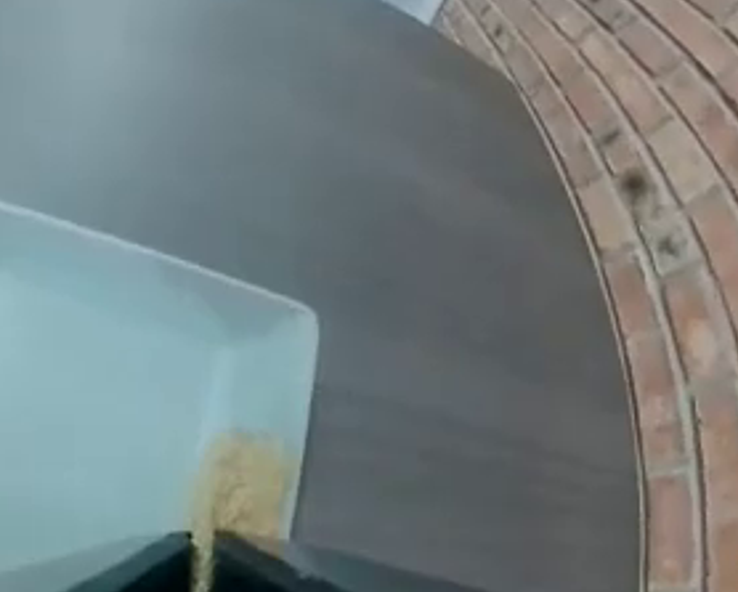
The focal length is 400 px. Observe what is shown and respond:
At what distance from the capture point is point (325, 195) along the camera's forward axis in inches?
10.80

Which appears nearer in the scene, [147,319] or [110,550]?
[110,550]

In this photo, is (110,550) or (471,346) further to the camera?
(471,346)

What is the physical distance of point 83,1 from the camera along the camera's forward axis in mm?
245

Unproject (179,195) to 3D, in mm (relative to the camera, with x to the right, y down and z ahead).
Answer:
(-102, -60, 205)

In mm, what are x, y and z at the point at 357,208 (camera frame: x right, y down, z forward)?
(-7, -61, 286)

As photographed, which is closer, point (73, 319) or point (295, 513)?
point (73, 319)

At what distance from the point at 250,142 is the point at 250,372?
16.6 cm

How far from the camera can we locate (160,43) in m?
0.264

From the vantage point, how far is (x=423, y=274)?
0.295m

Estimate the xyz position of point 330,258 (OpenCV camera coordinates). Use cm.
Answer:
(-2.3, -2.3, 24.9)

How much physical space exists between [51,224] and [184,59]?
0.210m

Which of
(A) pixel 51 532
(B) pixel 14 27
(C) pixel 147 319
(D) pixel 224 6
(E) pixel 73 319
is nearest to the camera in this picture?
(A) pixel 51 532

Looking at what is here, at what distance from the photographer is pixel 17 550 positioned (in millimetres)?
89

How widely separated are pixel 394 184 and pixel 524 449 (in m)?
0.215

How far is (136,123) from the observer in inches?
8.35

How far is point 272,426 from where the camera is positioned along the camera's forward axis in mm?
157

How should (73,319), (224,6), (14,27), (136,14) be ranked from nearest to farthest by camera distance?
(73,319), (14,27), (136,14), (224,6)

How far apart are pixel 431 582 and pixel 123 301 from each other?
215 millimetres

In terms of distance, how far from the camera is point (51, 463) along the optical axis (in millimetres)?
111

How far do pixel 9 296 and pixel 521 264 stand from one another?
15.62 inches

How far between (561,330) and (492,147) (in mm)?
227

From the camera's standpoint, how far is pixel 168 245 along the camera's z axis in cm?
18.6
